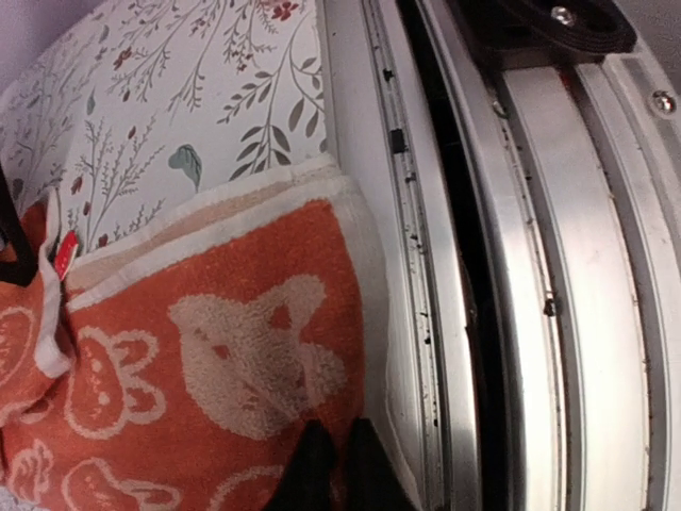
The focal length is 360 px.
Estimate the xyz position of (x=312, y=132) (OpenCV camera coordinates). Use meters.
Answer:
(-0.009, -0.043, 0.126)

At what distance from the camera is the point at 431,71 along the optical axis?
0.406 feet

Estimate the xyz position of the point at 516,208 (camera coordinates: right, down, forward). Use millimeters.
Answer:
(53, -12, 97)

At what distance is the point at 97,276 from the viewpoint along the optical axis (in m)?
0.140

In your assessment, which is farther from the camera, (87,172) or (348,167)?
(87,172)

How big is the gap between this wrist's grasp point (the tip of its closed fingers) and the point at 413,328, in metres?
0.037

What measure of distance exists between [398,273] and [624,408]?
0.080 metres

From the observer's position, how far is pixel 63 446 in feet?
0.397

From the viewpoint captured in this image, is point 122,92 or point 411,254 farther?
point 122,92

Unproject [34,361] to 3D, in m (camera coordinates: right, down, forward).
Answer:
(-0.144, 0.053, 0.125)

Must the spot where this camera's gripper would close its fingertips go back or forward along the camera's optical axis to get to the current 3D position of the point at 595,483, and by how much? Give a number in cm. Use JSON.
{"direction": "back", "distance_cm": 2.4}

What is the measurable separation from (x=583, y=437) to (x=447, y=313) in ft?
0.180

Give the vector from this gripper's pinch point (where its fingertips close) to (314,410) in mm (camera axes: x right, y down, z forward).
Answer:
(-7, -6, 4)

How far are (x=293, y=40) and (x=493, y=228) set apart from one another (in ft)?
0.388

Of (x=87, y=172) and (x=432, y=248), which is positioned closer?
(x=432, y=248)

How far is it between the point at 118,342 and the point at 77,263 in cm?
5.4

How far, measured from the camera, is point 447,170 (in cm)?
11.3

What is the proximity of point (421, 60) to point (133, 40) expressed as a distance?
0.206 meters

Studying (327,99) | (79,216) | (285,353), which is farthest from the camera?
(79,216)

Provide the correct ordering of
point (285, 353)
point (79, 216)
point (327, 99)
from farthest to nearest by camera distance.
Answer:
point (79, 216) → point (327, 99) → point (285, 353)

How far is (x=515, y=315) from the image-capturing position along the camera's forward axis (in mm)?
90

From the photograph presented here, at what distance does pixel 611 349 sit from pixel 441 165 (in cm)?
7.7

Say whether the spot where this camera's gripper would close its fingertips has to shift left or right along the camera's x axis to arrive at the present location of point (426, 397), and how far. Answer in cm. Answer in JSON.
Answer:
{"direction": "right", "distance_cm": 2.5}

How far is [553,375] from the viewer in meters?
0.083

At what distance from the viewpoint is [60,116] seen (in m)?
0.211

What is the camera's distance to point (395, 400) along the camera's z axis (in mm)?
98

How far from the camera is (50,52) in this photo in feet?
0.922
